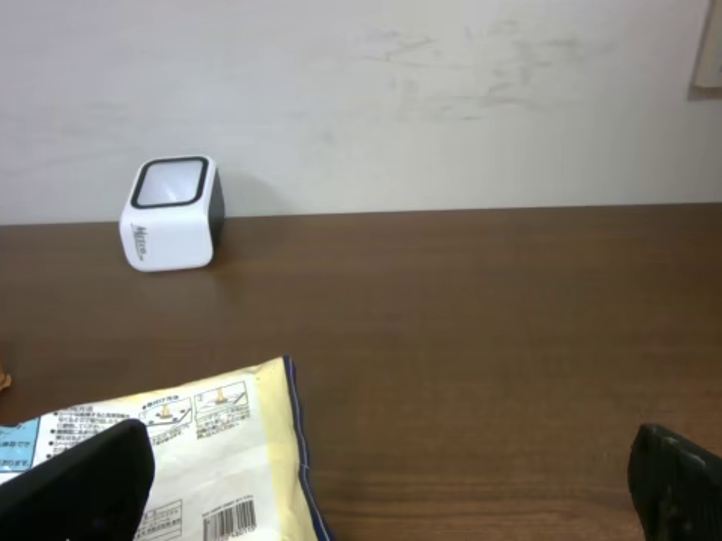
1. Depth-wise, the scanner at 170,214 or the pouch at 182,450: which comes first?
The pouch
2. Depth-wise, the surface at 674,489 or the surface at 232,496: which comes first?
The surface at 674,489
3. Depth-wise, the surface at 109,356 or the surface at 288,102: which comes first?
The surface at 109,356
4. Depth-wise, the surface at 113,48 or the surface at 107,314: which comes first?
The surface at 107,314
